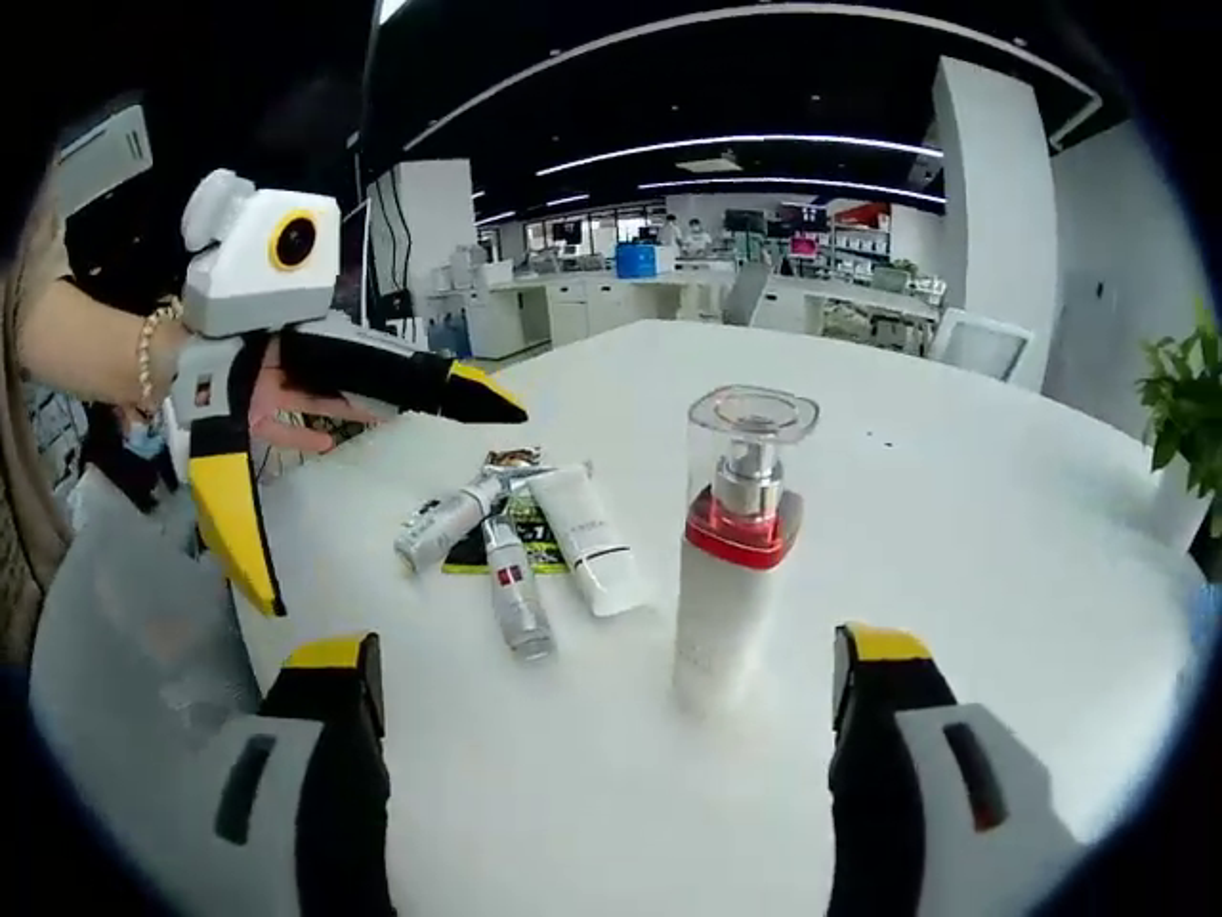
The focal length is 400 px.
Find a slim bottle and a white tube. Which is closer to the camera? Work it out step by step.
Slim bottle: pixel (745, 516), depth ≈ 12.3 cm
White tube: pixel (600, 558), depth ≈ 25.9 cm
Comparison: 12.3 < 25.9
Closer to the camera: slim bottle
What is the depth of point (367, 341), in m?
0.172
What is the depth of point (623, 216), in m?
5.257
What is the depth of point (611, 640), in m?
0.232
